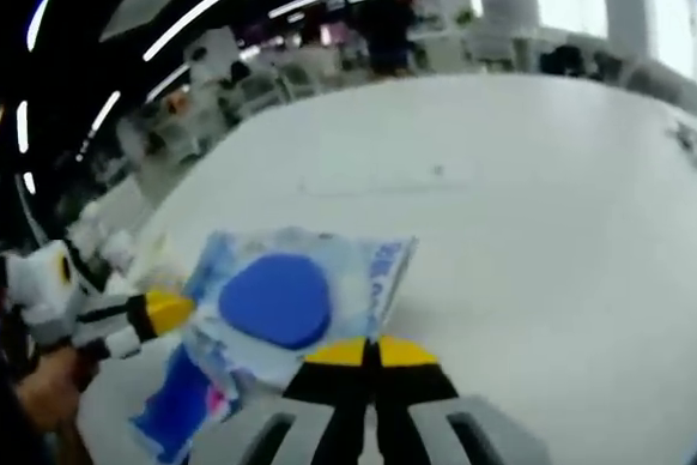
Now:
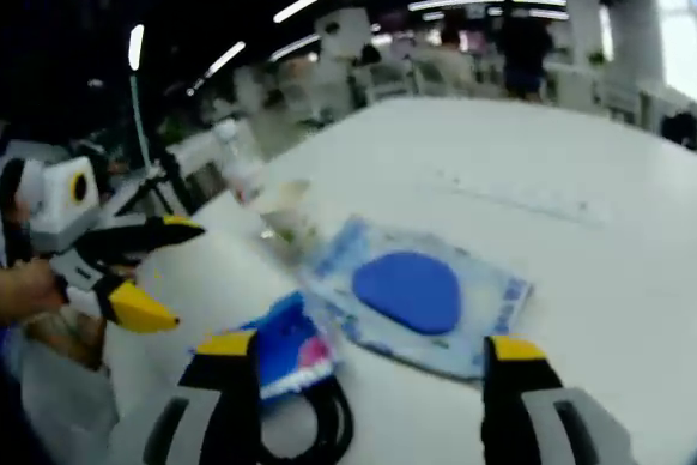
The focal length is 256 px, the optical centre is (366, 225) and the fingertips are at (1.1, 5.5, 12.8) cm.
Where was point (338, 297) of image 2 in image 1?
[207, 325]
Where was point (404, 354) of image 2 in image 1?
[270, 377]
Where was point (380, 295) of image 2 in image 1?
[245, 314]
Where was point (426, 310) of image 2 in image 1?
[292, 320]
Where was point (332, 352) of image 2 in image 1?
[227, 393]
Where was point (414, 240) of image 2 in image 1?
[277, 239]
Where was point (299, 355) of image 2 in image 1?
[206, 406]
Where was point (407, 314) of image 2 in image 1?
[273, 329]
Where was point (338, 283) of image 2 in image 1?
[207, 309]
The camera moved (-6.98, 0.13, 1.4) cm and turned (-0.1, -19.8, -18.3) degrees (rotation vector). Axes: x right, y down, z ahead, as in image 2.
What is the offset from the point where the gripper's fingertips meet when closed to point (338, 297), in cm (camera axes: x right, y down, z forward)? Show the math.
In image 1: (207, 325)
Lens distortion: too large to triangulate
Depth ≈ 23.5 cm
Right of the camera ≈ -2.6 cm
Down from the camera ≈ 6.9 cm
From the fingertips = (right, down, depth) − fingertips = (-2.6, 6.9, 23.5) − (1.1, 5.5, 12.8) = (-3.7, 1.4, 10.7) cm
Is that point where the fingertips would close? no
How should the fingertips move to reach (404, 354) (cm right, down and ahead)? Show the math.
In image 1: (270, 377)
Lens distortion: too large to triangulate
Depth ≈ 17.9 cm
Right of the camera ≈ 3.0 cm
Down from the camera ≈ 10.0 cm
From the fingertips = (right, down, depth) − fingertips = (3.0, 10.0, 17.9) − (1.1, 5.5, 12.8) = (1.9, 4.5, 5.1) cm
Is that point where the fingertips would close? no
